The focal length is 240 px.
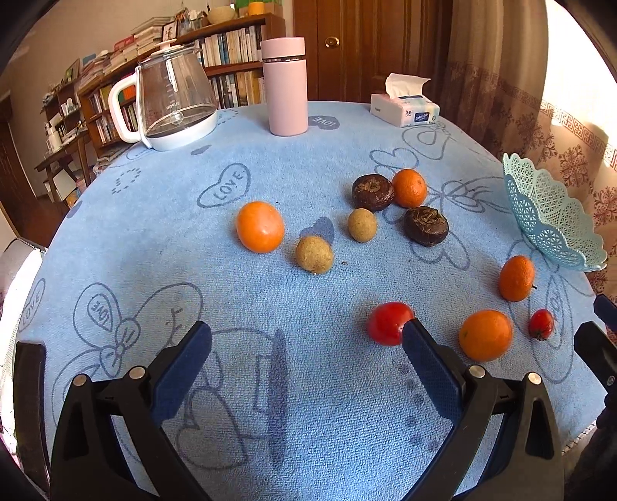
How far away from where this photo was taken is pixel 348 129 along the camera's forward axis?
0.35 meters

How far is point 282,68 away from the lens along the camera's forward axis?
0.829ft

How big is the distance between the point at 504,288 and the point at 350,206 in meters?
0.17

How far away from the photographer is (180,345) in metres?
0.08

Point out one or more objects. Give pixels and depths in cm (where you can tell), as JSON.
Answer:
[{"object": "orange fruit", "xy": [259, 226], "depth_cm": 16.9}, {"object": "blue tablecloth", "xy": [308, 404], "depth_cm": 11.4}, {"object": "pink flask", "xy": [284, 86], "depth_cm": 27.7}, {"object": "tissue box", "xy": [404, 109], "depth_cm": 34.5}, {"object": "mandarin", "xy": [409, 187], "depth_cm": 20.4}, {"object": "glass kettle", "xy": [173, 104]}]

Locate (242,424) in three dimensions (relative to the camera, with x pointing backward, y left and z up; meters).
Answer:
(-0.105, 0.036, -0.095)

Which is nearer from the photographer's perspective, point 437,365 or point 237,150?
point 437,365

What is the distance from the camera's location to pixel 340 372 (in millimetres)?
127

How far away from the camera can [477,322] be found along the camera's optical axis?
0.12m

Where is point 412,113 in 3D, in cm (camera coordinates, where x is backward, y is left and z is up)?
(-35.9, -20.1, 26.7)

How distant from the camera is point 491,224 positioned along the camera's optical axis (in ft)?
0.69

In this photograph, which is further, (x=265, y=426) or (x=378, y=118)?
(x=378, y=118)

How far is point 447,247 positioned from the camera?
19.0 cm

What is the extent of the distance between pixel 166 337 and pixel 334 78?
4.399 feet

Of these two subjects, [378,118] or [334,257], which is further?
[378,118]

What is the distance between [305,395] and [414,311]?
94 millimetres

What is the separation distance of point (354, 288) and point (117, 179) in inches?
14.94

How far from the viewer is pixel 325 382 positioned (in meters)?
0.12
